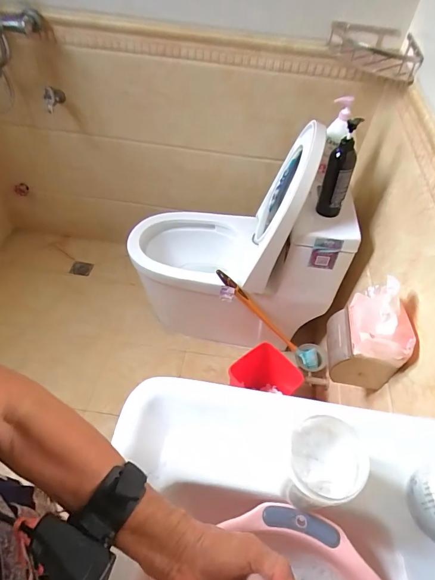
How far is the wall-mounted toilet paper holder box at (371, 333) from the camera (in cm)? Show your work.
Opposite edges: (373, 286), (373, 390)
Real span ≈ 22.4 cm
Span in the image = 390 - 286 = 104 px
Focal length ≈ 350 px
Depth = focal length · real span / span in the image = 350 · 22.4 / 104 = 75.4 cm
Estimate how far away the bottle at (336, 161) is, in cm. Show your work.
Opposite edges: (354, 118), (326, 217)
Real span ≈ 26.2 cm
Span in the image = √((354 - 326)² + (217 - 118)²) = 103 px
Depth = focal length · real span / span in the image = 350 · 26.2 / 103 = 89.0 cm
